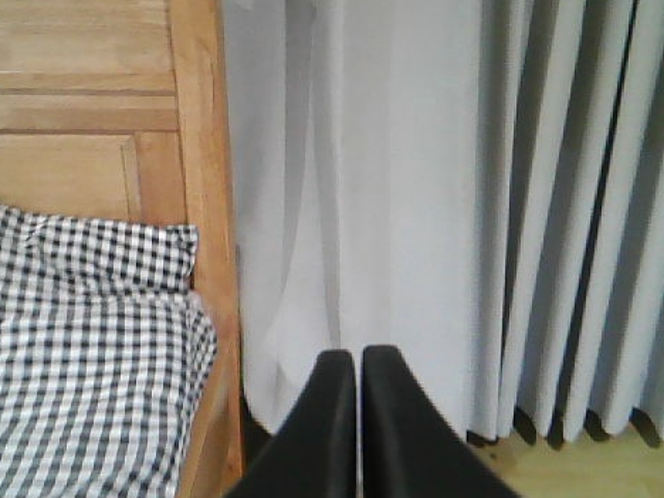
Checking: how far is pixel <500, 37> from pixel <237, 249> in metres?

~0.557 m

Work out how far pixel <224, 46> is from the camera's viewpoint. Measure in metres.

~1.079 m

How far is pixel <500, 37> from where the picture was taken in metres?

~1.146 m

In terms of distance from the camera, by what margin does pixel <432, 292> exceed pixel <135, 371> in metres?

~0.346 m

